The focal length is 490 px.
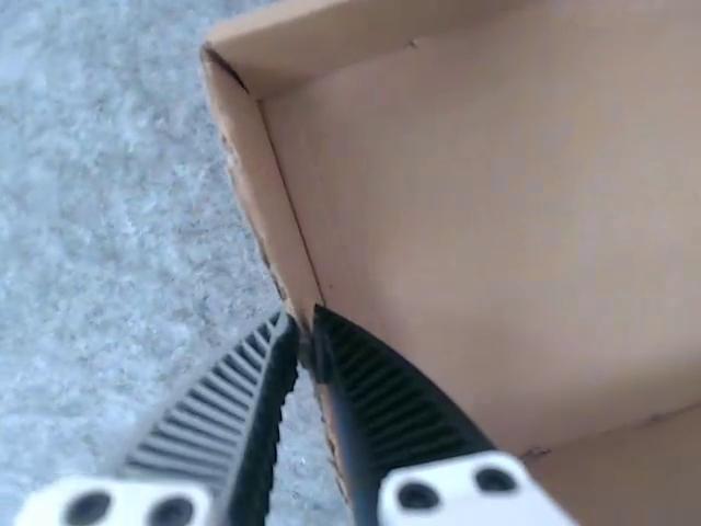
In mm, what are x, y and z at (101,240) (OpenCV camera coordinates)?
(-87, -9, 173)

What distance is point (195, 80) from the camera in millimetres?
167

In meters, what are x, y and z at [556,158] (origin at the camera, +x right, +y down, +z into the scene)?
(0.069, -0.036, 0.168)

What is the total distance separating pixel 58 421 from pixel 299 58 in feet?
0.501

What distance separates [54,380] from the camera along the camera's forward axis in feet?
0.585

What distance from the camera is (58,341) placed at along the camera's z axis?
176 millimetres

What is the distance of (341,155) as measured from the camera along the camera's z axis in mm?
165

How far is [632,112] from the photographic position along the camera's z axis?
0.550 feet

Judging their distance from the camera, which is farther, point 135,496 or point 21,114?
point 21,114

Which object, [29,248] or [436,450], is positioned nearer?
[436,450]

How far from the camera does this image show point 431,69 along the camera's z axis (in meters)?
0.162

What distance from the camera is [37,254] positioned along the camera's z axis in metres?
0.172

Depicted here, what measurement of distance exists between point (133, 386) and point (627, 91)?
0.657 ft

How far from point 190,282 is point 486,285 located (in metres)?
0.105

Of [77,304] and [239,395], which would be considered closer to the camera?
[239,395]

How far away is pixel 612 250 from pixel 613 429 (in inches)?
2.50

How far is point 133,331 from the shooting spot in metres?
0.176

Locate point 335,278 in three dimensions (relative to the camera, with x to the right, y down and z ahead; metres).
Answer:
(-0.005, 0.005, 0.172)

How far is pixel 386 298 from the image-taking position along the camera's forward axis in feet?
0.567

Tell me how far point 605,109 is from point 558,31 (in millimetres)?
30

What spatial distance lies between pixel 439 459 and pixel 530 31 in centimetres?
14.1
